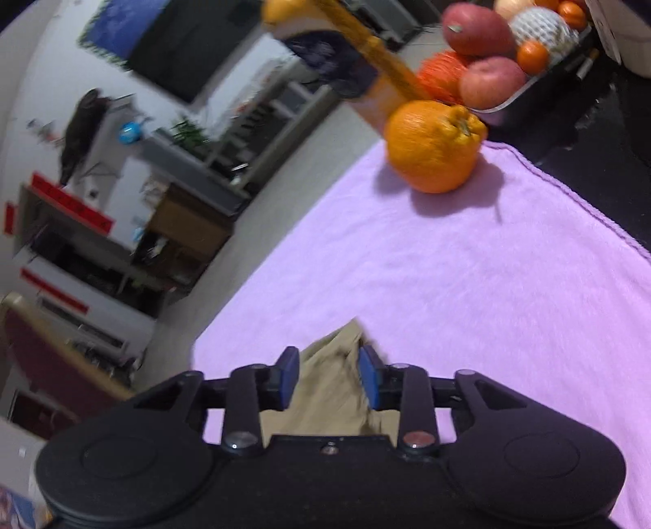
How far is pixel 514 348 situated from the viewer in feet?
0.583

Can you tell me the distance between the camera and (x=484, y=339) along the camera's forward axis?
198 millimetres

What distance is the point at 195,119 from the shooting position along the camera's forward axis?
1819mm

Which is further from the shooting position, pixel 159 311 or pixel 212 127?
pixel 159 311

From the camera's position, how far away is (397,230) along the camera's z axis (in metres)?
0.320

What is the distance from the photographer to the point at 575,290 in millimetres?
157

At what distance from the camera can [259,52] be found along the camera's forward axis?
1613 millimetres

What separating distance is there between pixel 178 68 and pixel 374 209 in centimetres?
214.3

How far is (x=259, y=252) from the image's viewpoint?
161.1 centimetres

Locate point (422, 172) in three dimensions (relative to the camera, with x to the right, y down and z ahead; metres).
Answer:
(0.082, -0.101, 0.256)

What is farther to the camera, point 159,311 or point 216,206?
point 159,311

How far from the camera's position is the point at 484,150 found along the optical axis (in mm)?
269

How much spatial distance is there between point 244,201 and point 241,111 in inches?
27.16

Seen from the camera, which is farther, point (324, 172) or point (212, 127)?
point (212, 127)

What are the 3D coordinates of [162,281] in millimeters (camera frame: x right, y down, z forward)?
(-1431, -7, 2276)

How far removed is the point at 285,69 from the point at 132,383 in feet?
11.957

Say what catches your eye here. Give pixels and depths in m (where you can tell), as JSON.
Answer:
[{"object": "deep orange citrus", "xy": [433, 147], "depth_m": 0.239}, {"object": "bench", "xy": [601, 134]}]

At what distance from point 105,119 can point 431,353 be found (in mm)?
2334
